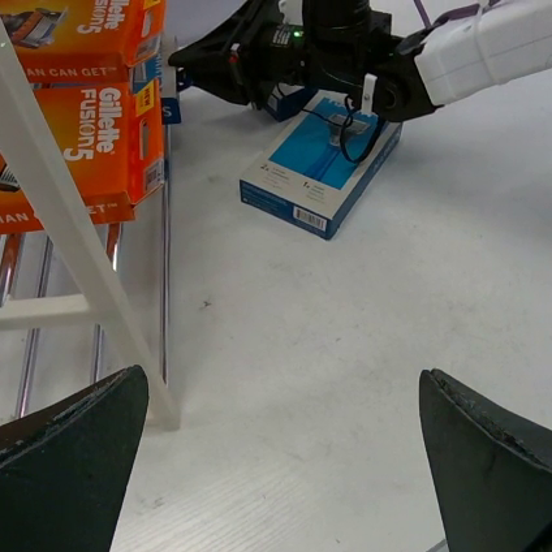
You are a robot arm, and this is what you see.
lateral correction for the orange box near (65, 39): left
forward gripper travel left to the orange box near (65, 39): 0.29 m
